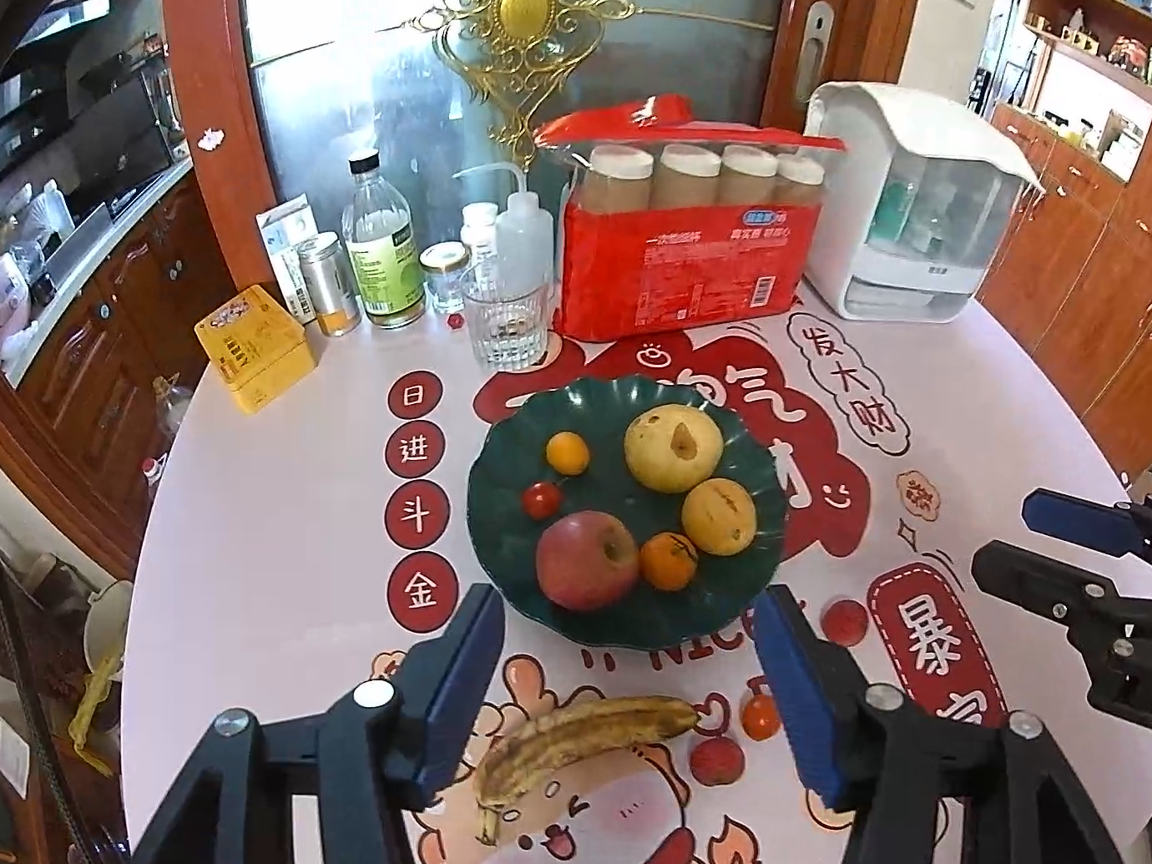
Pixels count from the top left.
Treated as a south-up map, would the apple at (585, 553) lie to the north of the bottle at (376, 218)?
yes

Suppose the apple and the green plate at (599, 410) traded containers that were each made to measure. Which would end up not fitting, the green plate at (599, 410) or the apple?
the green plate

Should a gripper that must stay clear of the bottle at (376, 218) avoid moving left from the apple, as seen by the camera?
yes

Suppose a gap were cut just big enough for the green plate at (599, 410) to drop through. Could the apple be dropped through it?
yes

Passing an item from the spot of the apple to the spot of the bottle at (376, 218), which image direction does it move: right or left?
left

